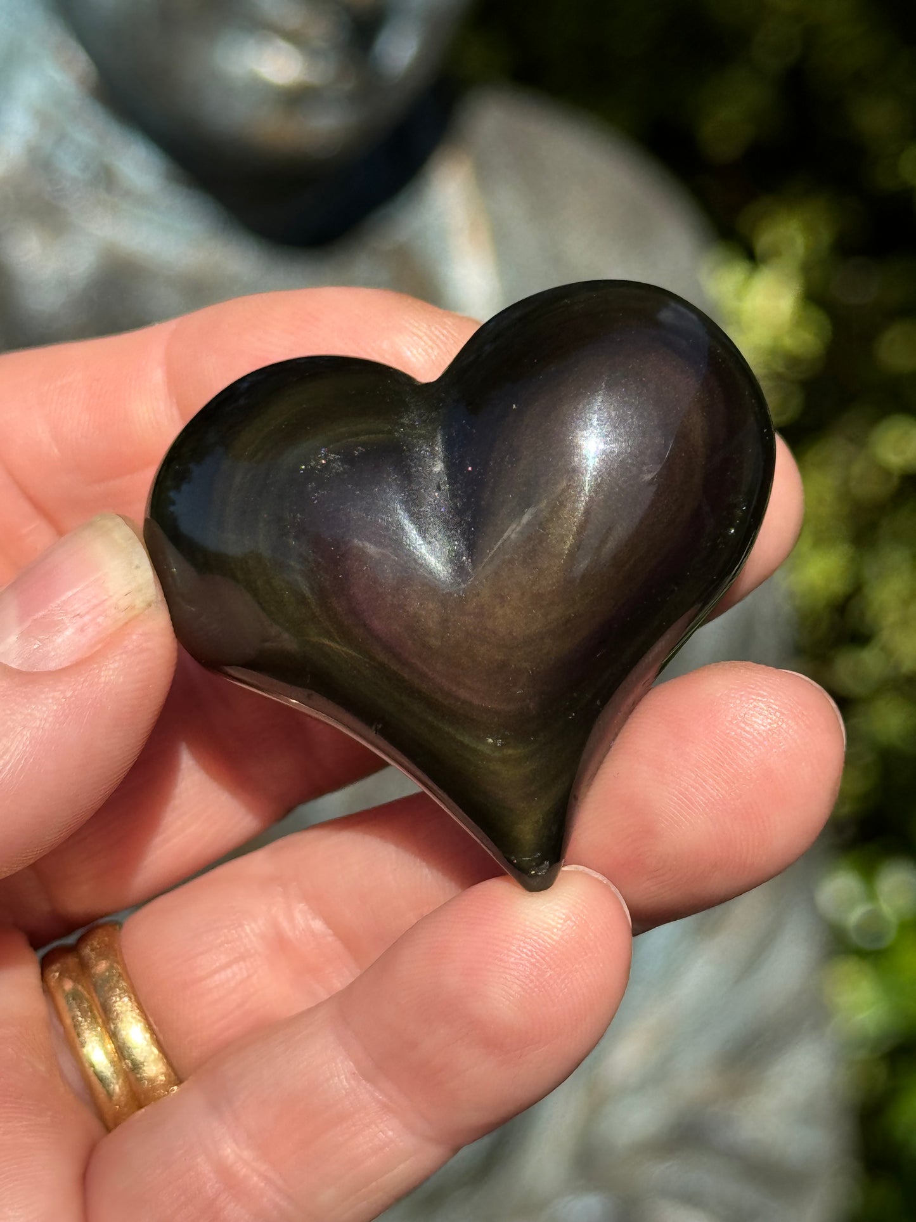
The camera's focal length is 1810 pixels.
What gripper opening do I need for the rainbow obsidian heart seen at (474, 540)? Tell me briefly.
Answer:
Approximately 44 mm.
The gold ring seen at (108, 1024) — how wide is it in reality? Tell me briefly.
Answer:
About 6 mm across.
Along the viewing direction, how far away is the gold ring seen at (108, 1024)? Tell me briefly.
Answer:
The camera is 146 mm from the gold ring seen at (108, 1024).
